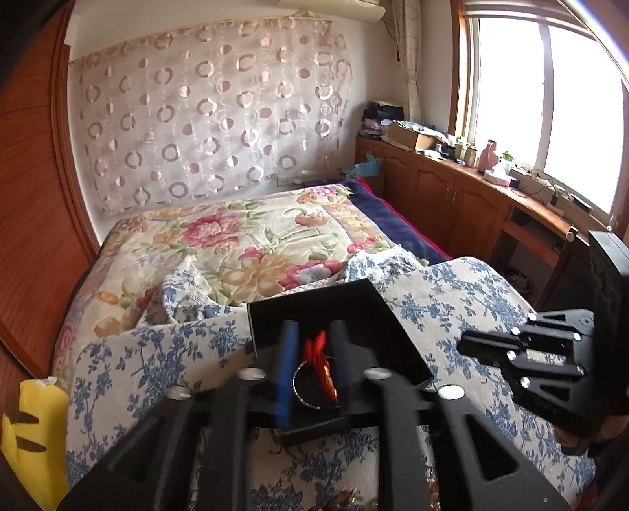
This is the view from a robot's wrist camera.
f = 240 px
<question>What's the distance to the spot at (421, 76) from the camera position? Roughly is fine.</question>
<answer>143 centimeters</answer>
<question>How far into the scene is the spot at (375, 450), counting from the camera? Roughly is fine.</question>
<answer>16 centimeters</answer>
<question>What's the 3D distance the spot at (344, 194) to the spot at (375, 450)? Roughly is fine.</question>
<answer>129 centimeters</answer>
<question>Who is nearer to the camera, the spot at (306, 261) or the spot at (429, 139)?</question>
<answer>The spot at (306, 261)</answer>
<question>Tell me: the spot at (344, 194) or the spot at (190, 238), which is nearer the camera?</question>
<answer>The spot at (190, 238)</answer>
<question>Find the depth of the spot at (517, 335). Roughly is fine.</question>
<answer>14 centimeters</answer>
